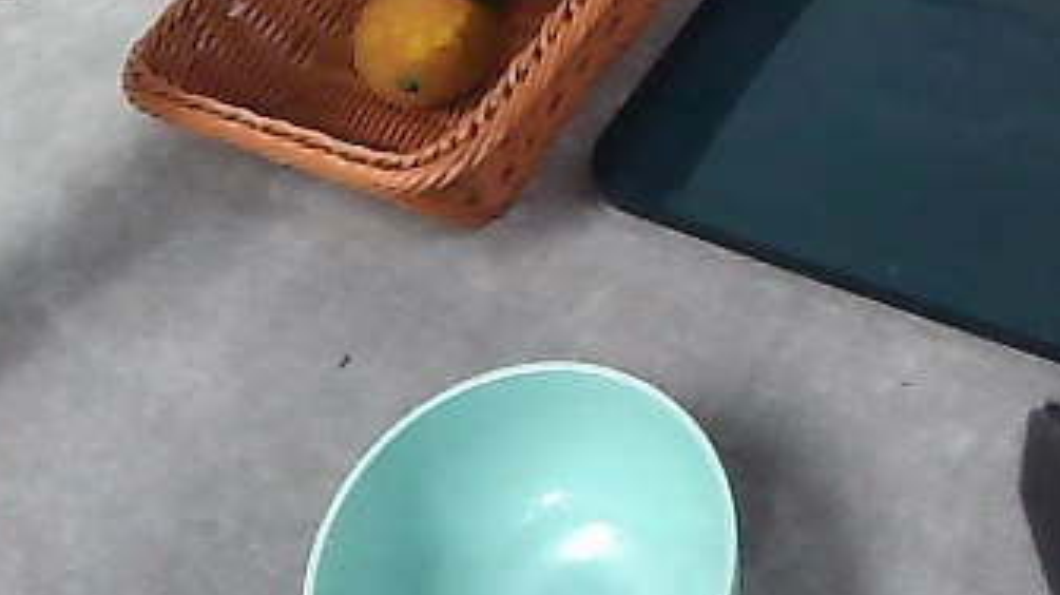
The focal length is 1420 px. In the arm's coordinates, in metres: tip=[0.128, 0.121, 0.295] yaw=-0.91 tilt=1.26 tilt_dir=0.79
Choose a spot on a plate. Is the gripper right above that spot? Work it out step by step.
Plate: at (1042, 166)
Spot straight below the gripper: below the image
Gap right in the image ≈ 0.086 m
Gap up in the image ≈ 0.270 m
Image right, in the arm's axes = (cos(yaw), sin(yaw)) = (cos(-0.91), sin(-0.91)) = (0.614, -0.790)
Image up, in the arm's axes = (-sin(yaw), cos(yaw)) = (0.790, 0.614)
Move = gap right × image right + gap up × image up = 0.086 × (0.614, -0.790) + 0.270 × (0.790, 0.614) = (0.266, 0.098) m
Goal = tip + move = (0.128, 0.121) + (0.266, 0.098) = (0.394, 0.219) m
Length of the move = √(0.266² + 0.098²) = 0.283 m
Lined up (within 0.02 m)? 0.283 ≥ 0.02, so no
